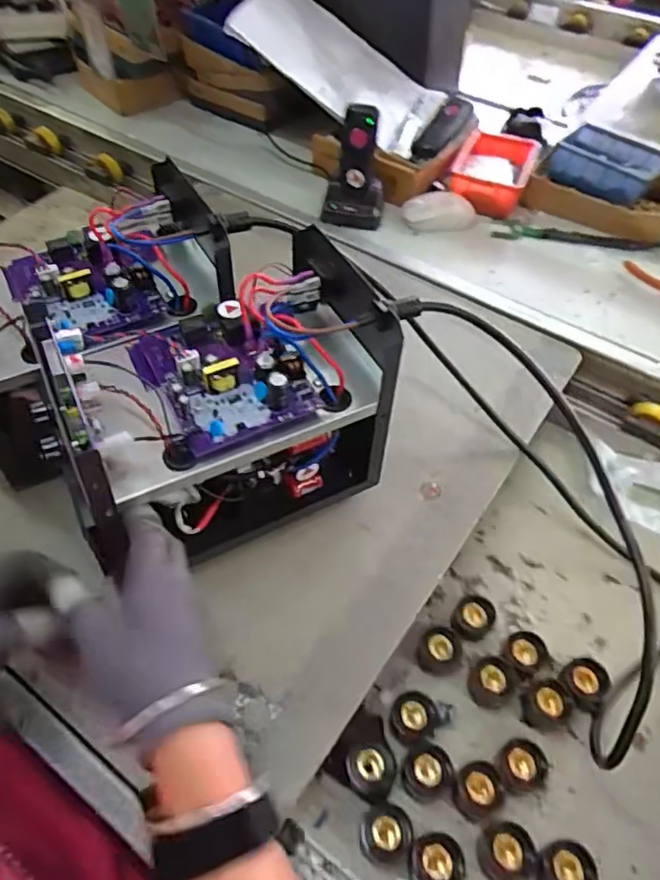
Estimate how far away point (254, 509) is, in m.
0.409
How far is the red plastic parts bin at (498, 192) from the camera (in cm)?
87.2
